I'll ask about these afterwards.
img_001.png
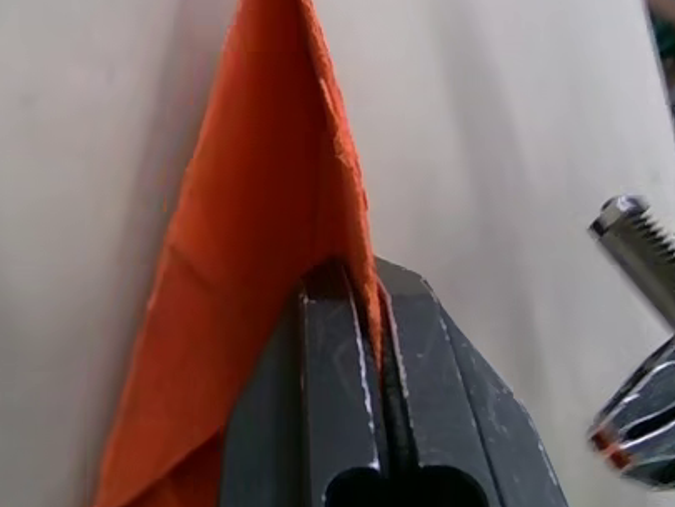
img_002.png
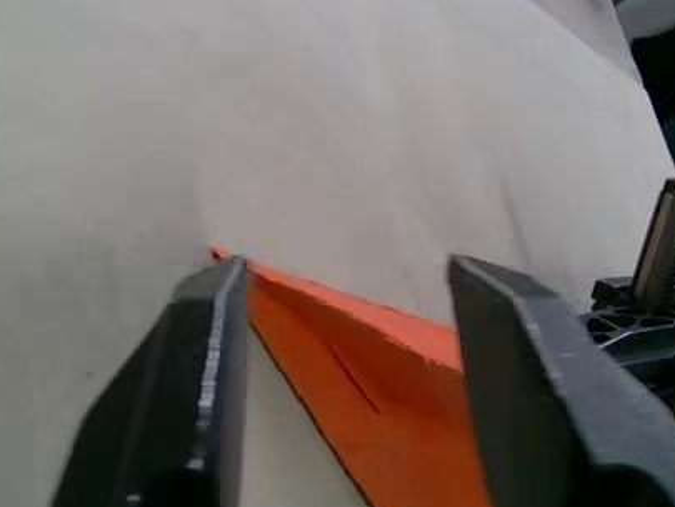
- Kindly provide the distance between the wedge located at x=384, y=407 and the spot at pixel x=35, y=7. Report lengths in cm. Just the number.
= 12.1
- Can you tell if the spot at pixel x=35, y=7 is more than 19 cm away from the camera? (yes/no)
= No.
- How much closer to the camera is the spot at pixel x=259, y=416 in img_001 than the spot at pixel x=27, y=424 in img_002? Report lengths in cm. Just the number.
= 4.5
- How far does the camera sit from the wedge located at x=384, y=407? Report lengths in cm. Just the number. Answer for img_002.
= 16.3
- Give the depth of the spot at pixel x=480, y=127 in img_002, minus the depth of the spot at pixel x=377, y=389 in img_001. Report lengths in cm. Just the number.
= 23.7
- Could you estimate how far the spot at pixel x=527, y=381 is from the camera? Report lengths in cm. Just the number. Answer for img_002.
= 7.2
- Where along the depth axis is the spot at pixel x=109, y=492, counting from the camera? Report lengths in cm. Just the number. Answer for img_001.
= 8.2
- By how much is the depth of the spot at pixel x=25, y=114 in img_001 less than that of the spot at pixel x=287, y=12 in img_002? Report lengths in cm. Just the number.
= 12.6
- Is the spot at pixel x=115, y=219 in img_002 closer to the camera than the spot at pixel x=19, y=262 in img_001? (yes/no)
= No.
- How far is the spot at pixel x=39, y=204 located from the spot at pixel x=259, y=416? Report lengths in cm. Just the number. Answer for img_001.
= 4.6
